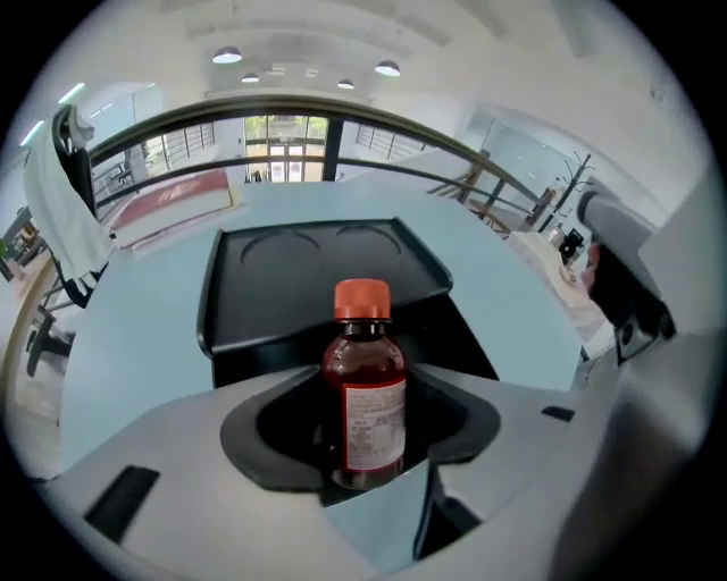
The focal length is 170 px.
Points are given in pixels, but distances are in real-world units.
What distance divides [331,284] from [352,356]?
94mm

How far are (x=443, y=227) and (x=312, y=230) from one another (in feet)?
1.42

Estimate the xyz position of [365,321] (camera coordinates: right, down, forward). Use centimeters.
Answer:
(0.2, 1.7, 8.1)

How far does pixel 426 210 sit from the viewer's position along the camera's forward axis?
0.55m

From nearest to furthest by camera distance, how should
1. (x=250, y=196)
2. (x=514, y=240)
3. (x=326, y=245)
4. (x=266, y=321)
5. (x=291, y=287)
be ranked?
(x=266, y=321), (x=291, y=287), (x=326, y=245), (x=250, y=196), (x=514, y=240)

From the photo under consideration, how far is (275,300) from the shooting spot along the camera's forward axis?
139mm

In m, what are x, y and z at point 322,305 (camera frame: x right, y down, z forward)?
(-0.034, 0.017, 0.145)

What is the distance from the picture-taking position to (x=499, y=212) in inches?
38.80

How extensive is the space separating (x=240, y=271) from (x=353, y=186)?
53.5 cm

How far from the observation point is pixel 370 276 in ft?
0.58

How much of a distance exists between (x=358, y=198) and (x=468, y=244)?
1.172 feet

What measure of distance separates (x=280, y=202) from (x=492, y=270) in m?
0.58

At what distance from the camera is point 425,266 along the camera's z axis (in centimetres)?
20.0

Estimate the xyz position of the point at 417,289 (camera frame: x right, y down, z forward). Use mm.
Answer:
(59, 5, 176)

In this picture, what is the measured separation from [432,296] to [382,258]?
7.1 centimetres

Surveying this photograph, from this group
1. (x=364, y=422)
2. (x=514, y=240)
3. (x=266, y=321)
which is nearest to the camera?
(x=364, y=422)

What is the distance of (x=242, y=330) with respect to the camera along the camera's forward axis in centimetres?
11.5

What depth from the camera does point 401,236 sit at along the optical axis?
0.750 feet

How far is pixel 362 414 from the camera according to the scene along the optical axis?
6.8cm

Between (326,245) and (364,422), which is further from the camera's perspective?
(326,245)

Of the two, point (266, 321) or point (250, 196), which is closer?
point (266, 321)

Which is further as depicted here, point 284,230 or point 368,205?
point 368,205

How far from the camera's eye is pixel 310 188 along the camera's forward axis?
18.55 inches
